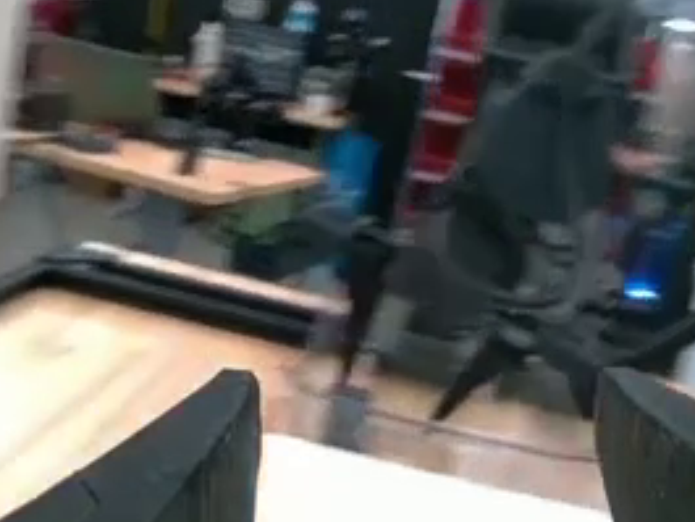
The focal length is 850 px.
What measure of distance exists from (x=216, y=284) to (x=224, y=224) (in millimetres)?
1419

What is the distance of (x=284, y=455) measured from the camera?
1.331 feet

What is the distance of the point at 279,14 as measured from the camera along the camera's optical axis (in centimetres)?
421.4

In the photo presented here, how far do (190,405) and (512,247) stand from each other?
359 mm

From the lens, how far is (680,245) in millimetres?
4337

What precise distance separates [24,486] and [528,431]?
15.86 inches

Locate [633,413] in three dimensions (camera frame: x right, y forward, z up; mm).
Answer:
(32, 95, -17)

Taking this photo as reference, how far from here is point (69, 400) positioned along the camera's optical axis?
58.5 centimetres

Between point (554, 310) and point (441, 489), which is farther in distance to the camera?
point (554, 310)

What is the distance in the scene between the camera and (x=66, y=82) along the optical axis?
2.37m

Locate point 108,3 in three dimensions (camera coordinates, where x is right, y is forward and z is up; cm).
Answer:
(-117.4, 419.4, 126.5)

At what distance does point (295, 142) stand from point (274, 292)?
3.18 meters

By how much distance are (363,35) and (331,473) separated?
4.00 meters

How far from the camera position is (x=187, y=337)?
75.6 cm

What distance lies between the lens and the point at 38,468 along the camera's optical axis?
49.2cm

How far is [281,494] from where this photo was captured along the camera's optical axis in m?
0.41

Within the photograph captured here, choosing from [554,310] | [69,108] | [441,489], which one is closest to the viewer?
[441,489]

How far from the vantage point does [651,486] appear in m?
0.09

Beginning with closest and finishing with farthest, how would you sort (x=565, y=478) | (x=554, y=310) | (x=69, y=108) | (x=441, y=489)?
(x=441, y=489) → (x=554, y=310) → (x=565, y=478) → (x=69, y=108)

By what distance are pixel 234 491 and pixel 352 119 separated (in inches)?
164.81

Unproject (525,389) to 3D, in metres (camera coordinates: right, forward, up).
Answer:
(0.169, 0.801, -0.122)

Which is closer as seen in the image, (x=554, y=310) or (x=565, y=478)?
(x=554, y=310)
